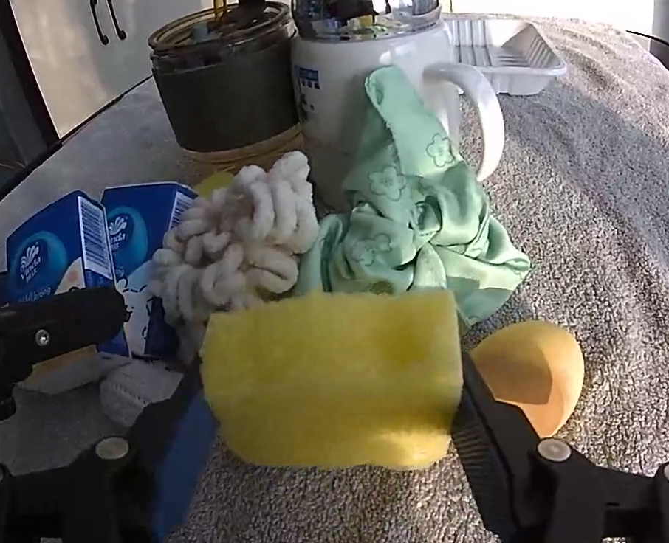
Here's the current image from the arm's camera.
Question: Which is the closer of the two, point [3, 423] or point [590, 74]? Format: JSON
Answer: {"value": "point [3, 423]"}

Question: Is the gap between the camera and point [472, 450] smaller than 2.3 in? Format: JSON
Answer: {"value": false}

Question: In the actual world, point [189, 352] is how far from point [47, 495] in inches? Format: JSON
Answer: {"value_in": 3.9}

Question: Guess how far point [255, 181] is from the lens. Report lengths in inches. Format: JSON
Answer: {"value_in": 5.6}

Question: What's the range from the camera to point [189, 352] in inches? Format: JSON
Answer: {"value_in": 6.4}

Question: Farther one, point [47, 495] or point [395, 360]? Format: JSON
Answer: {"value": "point [395, 360]"}

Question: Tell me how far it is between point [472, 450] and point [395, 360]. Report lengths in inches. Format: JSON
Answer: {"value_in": 1.0}

